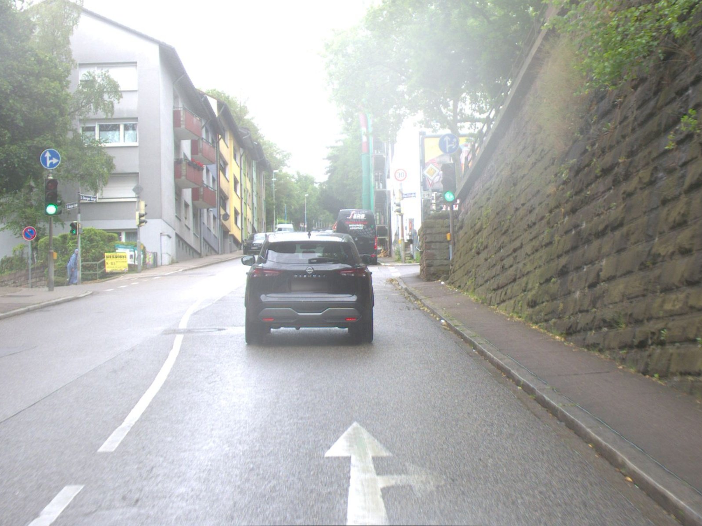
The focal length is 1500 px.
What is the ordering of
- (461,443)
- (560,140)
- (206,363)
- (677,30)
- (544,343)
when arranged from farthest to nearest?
(560,140) > (544,343) > (206,363) > (677,30) > (461,443)

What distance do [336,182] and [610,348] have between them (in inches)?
196

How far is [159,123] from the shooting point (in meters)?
75.8

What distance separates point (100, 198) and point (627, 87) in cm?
5879

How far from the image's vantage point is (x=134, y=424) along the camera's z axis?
12641 mm

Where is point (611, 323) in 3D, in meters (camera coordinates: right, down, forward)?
(2.95, 0.68, 17.02)

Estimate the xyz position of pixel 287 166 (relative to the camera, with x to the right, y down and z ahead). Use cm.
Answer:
(-86, -129, 2035)

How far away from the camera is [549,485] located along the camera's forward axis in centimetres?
955

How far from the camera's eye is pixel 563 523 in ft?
27.4

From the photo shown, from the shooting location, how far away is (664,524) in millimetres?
8276

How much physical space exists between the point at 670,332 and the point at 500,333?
26.4 feet

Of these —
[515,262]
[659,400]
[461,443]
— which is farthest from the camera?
[515,262]

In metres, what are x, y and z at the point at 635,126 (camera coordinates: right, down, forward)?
(3.41, -1.63, 17.98)

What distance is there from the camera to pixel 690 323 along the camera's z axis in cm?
1354

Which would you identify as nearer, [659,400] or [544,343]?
[659,400]

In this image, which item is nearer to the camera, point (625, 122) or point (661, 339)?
point (661, 339)

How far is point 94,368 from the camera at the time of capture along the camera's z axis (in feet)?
58.8

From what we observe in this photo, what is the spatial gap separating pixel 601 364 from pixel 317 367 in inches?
135

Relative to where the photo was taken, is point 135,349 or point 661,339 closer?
point 661,339

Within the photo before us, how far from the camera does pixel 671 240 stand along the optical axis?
587 inches

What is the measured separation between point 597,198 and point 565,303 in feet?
5.78

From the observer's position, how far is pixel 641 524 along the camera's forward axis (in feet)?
27.1

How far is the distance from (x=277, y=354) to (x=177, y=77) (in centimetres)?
5911
